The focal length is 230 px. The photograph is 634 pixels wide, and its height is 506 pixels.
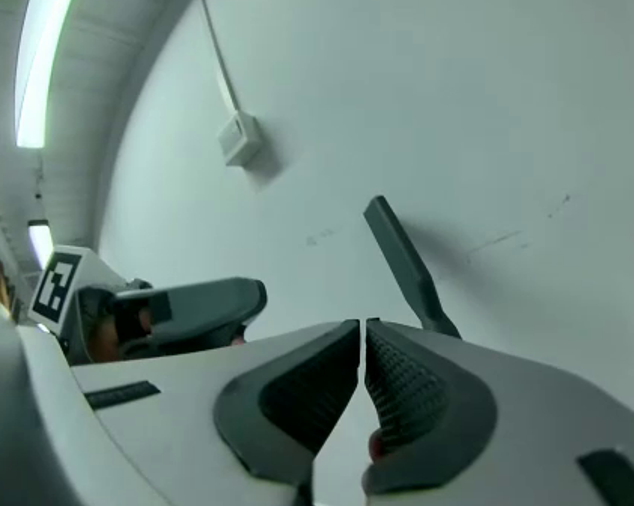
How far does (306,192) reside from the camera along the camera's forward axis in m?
0.422

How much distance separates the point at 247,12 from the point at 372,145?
22.37 inches

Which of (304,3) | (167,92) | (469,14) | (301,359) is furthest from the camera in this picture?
(167,92)

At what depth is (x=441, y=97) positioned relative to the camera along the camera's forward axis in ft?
0.818

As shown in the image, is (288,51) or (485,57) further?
(288,51)

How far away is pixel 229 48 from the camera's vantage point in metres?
0.470

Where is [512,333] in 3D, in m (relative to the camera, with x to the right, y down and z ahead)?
(0.290, 0.143, 0.273)

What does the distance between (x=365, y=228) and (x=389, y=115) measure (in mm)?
192

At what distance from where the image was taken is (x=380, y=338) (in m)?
0.092

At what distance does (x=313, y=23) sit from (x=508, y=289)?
61.8 cm

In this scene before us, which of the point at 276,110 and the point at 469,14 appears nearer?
the point at 469,14

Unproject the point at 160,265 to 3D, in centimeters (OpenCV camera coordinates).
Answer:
(-66.1, 7.6, 91.8)

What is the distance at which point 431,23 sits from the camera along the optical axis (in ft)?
0.711

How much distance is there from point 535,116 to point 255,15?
0.690 m

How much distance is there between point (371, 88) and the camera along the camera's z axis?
1.001 ft

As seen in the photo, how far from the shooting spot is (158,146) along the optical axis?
77.5 cm

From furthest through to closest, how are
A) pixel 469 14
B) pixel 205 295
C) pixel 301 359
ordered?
pixel 469 14 → pixel 205 295 → pixel 301 359

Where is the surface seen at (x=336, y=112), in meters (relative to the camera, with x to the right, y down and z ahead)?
(0.027, -0.246, 0.350)

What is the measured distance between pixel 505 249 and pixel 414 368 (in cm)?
29.9

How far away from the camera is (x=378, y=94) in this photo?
30.1 cm

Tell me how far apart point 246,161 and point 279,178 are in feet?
0.341

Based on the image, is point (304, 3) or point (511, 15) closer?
point (511, 15)

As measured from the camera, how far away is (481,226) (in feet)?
0.882
